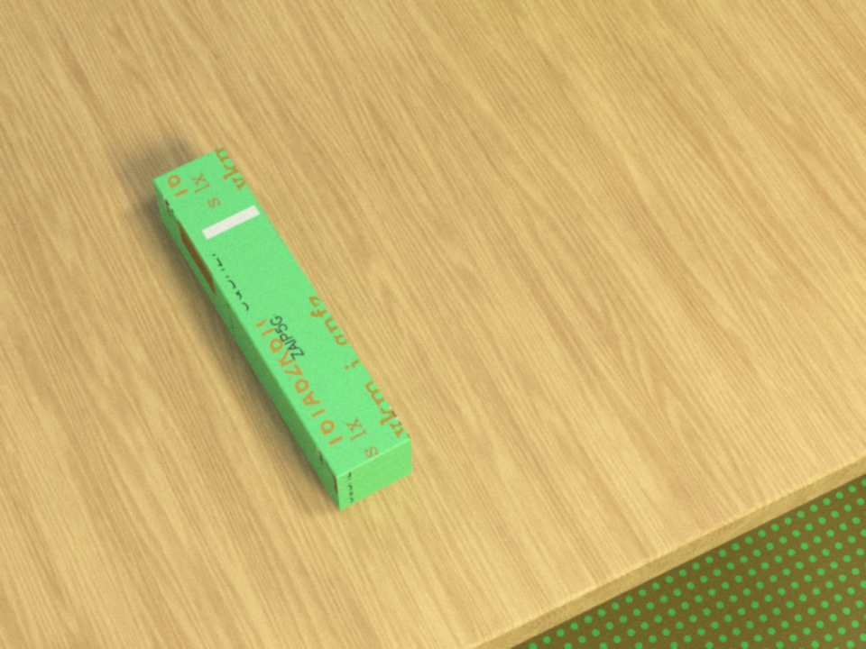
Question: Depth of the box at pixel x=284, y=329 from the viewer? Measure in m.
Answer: Roughly 0.941m.

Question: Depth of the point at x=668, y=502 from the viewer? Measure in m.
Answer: Roughly 0.938m.

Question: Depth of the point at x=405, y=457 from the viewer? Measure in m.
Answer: Roughly 0.926m.

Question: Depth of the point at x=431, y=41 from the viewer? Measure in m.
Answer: Roughly 1.077m.

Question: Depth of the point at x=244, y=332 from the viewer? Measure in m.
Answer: Roughly 0.944m.

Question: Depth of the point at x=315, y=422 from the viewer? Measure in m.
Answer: Roughly 0.916m.

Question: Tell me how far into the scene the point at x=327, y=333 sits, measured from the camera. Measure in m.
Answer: I'd say 0.939m.

